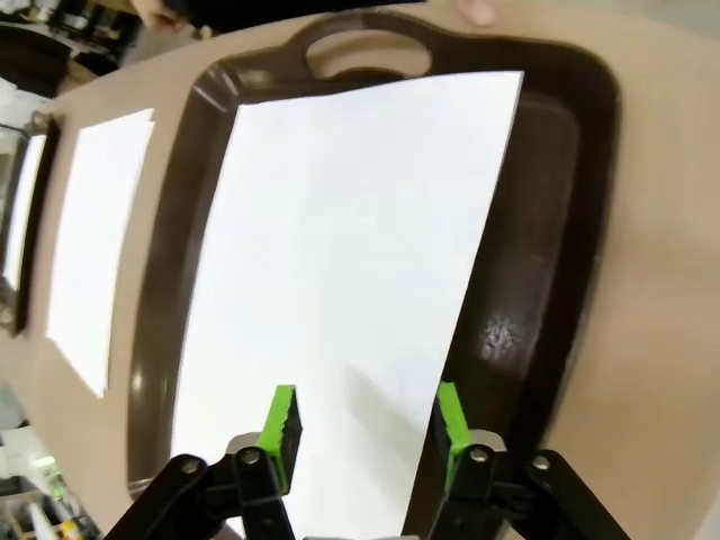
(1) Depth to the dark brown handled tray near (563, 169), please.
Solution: Somewhere near 16.6 cm.
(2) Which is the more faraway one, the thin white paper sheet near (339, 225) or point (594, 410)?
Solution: My answer is the thin white paper sheet near (339, 225).
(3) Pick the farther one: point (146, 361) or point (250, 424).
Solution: Point (146, 361) lies farther out.
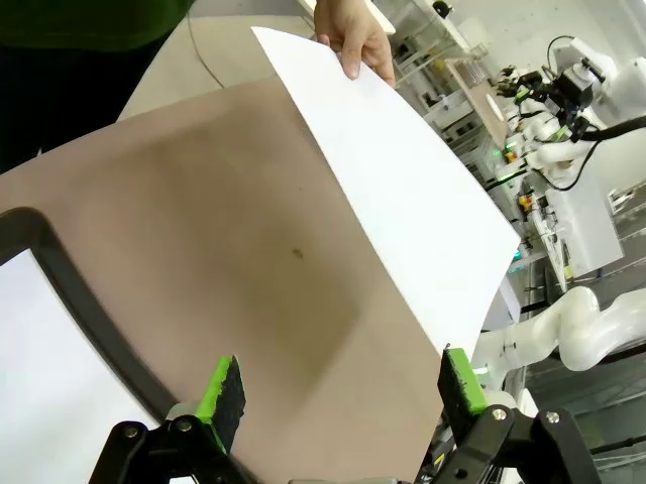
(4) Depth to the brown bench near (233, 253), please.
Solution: Somewhere near 38.5 cm.
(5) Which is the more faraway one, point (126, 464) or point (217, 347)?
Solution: My answer is point (217, 347).
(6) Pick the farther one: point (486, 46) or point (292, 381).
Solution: Point (486, 46) lies farther out.
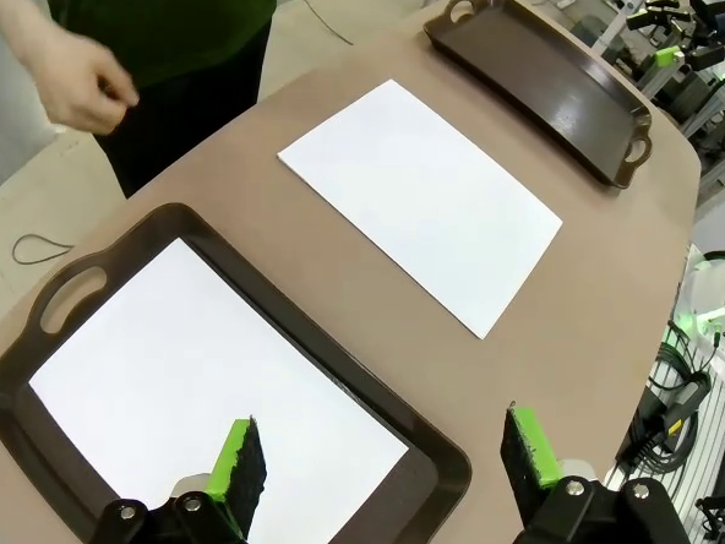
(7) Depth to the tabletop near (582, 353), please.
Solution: Somewhere near 47.2 cm.
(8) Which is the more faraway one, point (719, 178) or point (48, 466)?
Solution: My answer is point (719, 178).
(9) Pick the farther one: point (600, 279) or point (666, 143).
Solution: Point (666, 143) lies farther out.
